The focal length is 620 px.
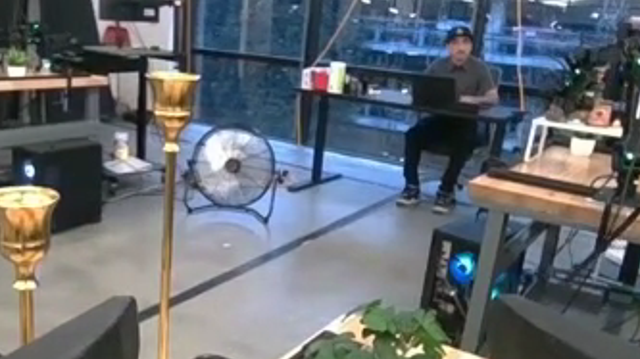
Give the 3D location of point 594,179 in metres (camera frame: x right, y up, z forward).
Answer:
(0.852, -0.004, 2.027)

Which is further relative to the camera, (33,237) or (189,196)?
(189,196)

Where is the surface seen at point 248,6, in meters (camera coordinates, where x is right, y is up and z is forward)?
(-0.614, 1.462, 5.350)

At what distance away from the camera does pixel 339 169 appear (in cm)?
524.2

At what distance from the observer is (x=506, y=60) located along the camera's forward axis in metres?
4.66

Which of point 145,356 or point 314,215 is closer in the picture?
point 145,356

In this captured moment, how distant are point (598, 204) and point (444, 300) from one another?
2.991 ft

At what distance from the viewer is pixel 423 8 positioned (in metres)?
4.85

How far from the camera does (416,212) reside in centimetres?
462.6

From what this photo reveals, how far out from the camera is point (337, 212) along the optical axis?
14.477ft

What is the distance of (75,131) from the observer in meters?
3.74

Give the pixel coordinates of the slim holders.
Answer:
(166, 235)

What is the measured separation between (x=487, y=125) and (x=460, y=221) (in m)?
1.88

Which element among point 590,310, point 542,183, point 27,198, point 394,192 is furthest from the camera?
point 394,192

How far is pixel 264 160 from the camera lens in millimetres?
4158

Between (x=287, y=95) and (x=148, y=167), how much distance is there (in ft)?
4.53

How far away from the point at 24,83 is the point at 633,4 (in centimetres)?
381.8

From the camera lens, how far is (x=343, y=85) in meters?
4.72
